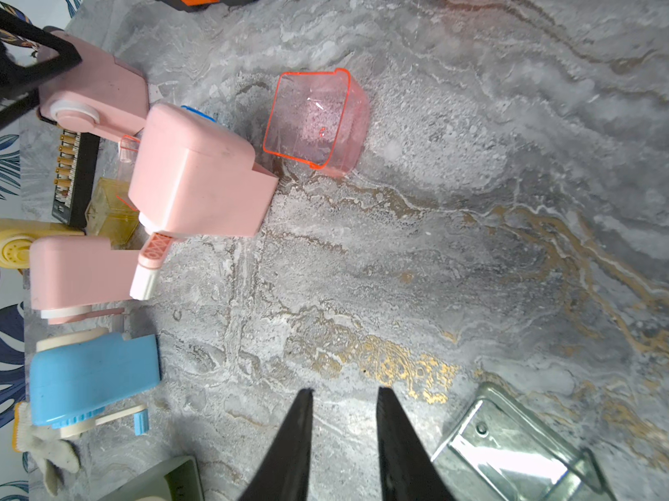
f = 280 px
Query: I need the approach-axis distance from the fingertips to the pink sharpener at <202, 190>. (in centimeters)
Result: Roughly 10.5 centimeters
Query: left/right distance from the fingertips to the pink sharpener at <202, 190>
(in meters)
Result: Left: 0.090 meters
